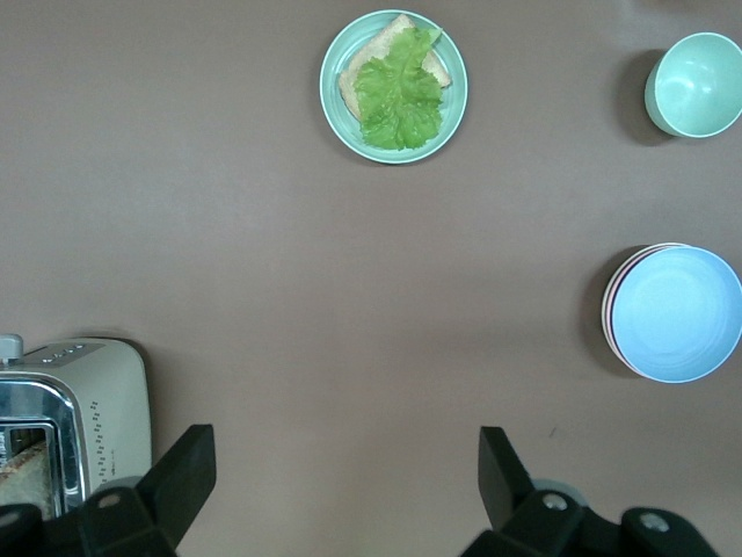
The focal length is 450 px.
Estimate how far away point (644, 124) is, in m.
0.65
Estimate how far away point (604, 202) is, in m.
0.66
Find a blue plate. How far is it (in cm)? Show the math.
Pixel: (676, 316)
Edges: (676, 247), (676, 382)
Size in the image = 382 − 247 = 135 px
Physical size ≈ 19.7 cm
Distance = focal length × physical size ÷ size in the image = 450 × 19.7 ÷ 135 = 65.7 cm
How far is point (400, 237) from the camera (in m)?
0.64
